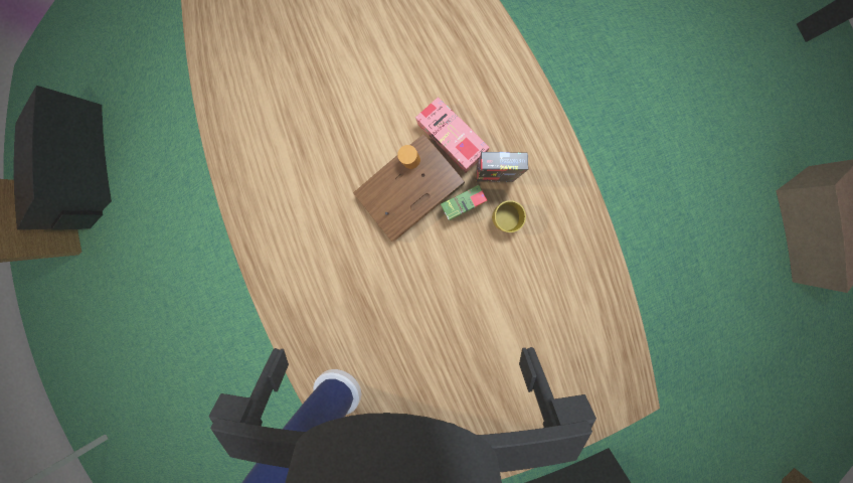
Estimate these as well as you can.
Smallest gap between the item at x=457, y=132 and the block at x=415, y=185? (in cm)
0.7cm.

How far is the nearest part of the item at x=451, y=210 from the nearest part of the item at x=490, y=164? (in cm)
1.0cm.

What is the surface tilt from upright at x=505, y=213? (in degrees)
90°.

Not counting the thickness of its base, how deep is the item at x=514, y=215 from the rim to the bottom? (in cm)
4.5cm.

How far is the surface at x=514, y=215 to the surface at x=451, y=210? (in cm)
11.2cm.

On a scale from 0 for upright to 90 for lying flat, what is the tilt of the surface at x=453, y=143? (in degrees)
90°.

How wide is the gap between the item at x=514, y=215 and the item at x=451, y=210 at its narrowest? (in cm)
1.8cm.

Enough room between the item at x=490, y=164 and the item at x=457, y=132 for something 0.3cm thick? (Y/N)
Y.

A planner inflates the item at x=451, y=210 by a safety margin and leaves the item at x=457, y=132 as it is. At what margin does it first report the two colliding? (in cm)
3.0cm.

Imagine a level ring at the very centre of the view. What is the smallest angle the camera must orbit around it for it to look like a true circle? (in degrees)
6°.

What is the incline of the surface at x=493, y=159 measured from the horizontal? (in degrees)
0°.

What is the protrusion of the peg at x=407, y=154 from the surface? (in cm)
4.4cm.

